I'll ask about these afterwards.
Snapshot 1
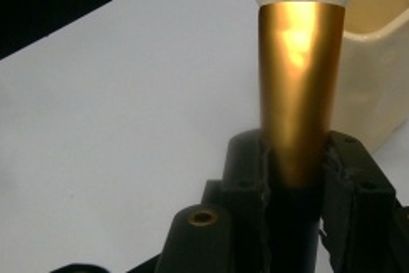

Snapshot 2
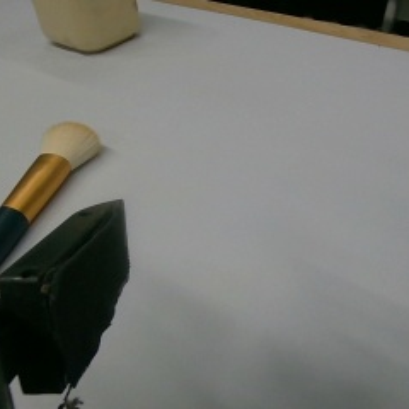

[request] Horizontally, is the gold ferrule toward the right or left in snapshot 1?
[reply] right
